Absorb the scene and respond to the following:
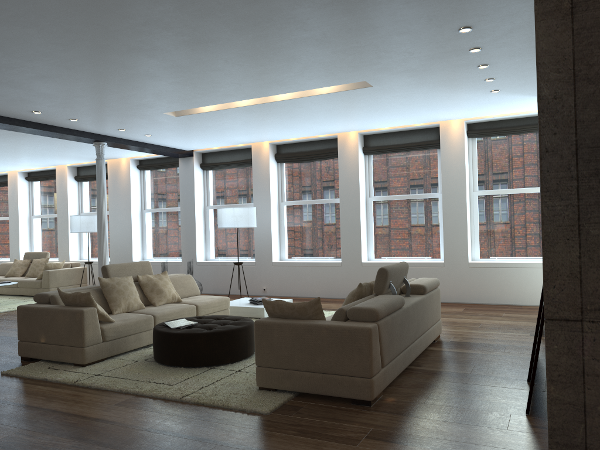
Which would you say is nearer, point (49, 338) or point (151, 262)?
point (49, 338)

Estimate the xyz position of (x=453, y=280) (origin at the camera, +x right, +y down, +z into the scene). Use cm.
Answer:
(254, 92, 862)

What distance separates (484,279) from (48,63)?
6836mm

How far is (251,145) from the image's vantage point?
1033 centimetres

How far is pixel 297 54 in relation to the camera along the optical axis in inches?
197

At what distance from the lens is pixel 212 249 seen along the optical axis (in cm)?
1118

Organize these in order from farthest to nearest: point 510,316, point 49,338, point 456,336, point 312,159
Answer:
point 312,159
point 510,316
point 456,336
point 49,338

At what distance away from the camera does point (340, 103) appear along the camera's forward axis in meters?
7.04

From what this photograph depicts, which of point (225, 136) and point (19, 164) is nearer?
point (225, 136)

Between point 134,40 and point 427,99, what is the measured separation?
13.1 feet

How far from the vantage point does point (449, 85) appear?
628 centimetres

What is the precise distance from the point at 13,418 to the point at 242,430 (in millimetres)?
1750

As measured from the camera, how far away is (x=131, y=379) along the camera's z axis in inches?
183

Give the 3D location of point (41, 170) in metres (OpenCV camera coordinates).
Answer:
(-6.68, -1.40, 13.44)

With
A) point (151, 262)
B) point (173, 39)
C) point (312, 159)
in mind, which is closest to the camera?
point (173, 39)

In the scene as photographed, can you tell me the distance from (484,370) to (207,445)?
2.65 meters

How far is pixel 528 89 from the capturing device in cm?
662

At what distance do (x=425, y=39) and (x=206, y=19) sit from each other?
197cm

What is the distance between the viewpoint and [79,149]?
401 inches

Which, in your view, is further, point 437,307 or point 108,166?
point 108,166

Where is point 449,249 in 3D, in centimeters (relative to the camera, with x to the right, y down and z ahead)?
(248, 40, 864)

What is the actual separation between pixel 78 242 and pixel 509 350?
10.8 m

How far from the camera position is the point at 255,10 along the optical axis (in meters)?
3.97
